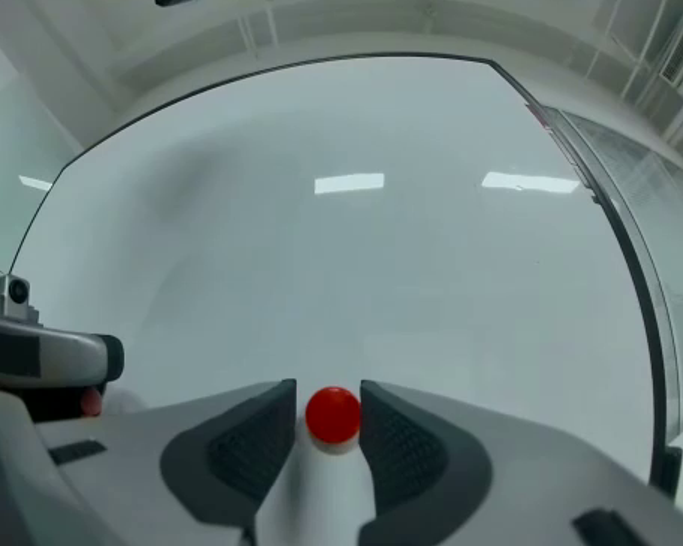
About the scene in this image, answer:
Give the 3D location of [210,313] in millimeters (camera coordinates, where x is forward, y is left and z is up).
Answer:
(153, 98, -31)

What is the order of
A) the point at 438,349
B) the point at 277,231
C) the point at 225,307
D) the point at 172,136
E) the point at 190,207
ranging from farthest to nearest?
the point at 172,136 > the point at 190,207 > the point at 277,231 > the point at 225,307 > the point at 438,349

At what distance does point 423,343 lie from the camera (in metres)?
0.133

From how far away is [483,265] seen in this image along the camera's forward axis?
0.481ft

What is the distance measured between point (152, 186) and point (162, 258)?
13.0 centimetres

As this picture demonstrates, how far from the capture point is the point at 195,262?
0.171 m

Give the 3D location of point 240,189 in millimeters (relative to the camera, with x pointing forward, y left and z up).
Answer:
(197, 97, 81)

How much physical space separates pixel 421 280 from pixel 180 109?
0.492 m

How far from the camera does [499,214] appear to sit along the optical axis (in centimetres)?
16.0

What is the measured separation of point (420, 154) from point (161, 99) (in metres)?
2.144

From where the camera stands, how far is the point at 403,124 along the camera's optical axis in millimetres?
211

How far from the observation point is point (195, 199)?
200 mm

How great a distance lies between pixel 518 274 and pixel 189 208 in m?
0.295

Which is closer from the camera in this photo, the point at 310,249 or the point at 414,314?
the point at 414,314

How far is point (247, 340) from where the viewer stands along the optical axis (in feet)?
0.469

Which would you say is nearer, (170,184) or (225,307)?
(225,307)

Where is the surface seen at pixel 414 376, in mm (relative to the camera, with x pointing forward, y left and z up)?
(131, -45, -64)

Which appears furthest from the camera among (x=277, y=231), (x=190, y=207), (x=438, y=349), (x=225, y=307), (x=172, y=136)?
(x=172, y=136)

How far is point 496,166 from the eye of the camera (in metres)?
0.179

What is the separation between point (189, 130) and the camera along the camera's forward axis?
0.263m

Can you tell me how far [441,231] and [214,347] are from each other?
184 millimetres

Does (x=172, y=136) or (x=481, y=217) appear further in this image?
(x=172, y=136)

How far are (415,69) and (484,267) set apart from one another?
326mm
